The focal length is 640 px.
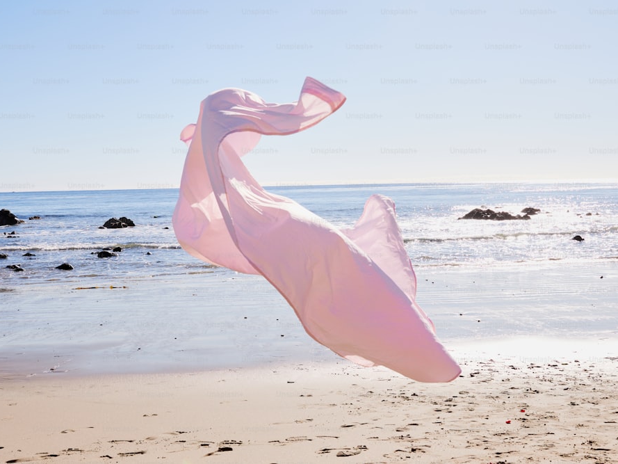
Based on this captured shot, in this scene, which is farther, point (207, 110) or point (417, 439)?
point (417, 439)

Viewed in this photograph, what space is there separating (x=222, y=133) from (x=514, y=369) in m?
5.20

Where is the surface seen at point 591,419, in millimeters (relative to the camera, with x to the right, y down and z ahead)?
(2432, 1618, 5587)

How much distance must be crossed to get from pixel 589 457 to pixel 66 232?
3829 centimetres

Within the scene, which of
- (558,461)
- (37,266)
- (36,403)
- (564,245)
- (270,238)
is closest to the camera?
(270,238)

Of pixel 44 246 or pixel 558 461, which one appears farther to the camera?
pixel 44 246

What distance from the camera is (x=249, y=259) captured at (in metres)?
3.46

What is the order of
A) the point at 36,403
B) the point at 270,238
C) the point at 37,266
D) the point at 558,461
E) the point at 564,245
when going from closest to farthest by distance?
the point at 270,238 → the point at 558,461 → the point at 36,403 → the point at 37,266 → the point at 564,245

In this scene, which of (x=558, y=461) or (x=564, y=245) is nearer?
(x=558, y=461)

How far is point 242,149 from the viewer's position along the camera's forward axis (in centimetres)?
427

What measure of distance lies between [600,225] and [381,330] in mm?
35302

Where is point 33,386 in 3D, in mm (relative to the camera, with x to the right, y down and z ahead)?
(-3075, 1724, 7101)

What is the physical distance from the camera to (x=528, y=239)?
28.2 metres

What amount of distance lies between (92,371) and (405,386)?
3735mm

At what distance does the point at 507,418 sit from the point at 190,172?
368 cm

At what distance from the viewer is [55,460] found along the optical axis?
16.1ft

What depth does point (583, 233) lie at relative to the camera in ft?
100

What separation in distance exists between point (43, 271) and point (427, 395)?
15.8 meters

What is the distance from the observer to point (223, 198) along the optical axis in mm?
3531

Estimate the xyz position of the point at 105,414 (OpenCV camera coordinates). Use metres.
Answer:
(-1.93, 1.73, 6.05)

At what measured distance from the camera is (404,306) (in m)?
3.58

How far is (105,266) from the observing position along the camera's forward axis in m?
20.7

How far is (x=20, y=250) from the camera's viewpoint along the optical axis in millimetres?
27123
